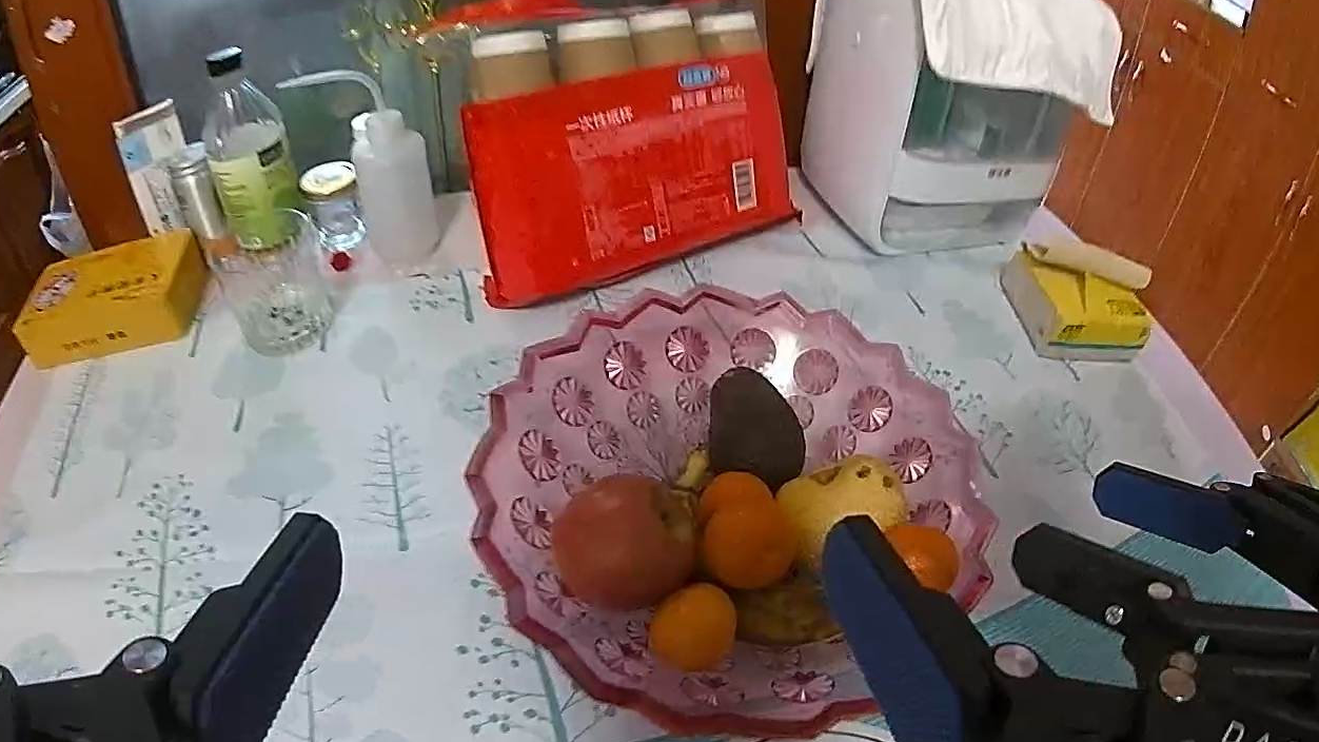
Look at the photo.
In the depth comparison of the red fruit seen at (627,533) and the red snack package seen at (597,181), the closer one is the red fruit.
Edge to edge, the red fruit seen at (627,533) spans 65 mm.
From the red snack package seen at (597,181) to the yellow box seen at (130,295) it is 395 mm.
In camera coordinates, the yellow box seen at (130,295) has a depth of 448 mm.
